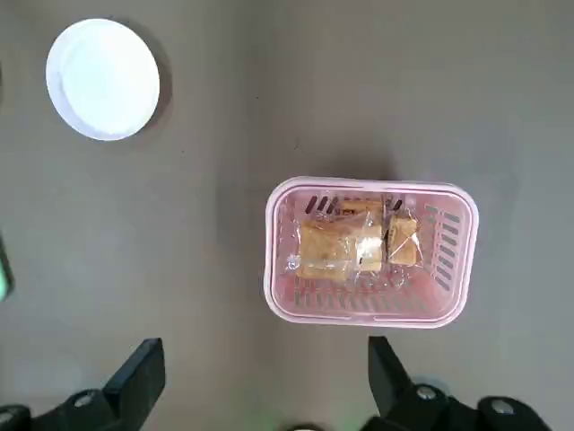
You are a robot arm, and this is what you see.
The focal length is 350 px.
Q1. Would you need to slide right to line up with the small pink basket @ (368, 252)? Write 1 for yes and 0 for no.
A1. 1

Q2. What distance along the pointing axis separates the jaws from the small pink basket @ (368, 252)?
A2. 0.345 meters ahead.

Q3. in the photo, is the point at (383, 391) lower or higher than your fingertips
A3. In the photo, the point at (383, 391) appears lower than the fingertips.

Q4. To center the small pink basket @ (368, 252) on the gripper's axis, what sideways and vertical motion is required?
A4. You'd move 0.123 meters to the right and 0.037 meters down.

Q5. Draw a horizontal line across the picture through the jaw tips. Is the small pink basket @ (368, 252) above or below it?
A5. The small pink basket @ (368, 252) appears above the jaw tips in the picture.

